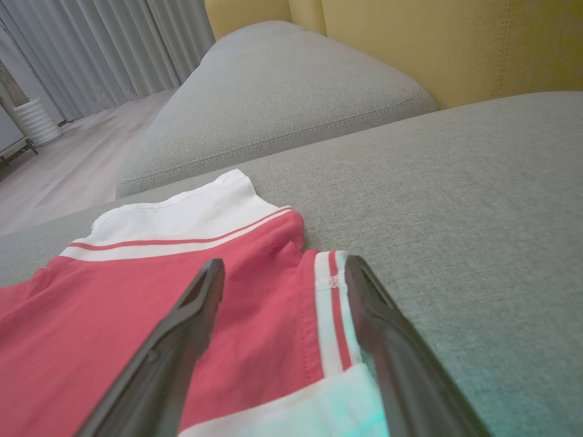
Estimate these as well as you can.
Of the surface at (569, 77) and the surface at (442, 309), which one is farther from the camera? surface at (569, 77)
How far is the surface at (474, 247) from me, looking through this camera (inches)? 5.7
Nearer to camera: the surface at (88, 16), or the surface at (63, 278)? surface at (63, 278)
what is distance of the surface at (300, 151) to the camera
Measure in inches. 11.7
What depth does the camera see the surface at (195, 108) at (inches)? 22.9
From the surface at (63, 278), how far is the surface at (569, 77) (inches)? 22.1
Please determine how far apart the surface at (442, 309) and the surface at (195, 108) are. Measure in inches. 22.6
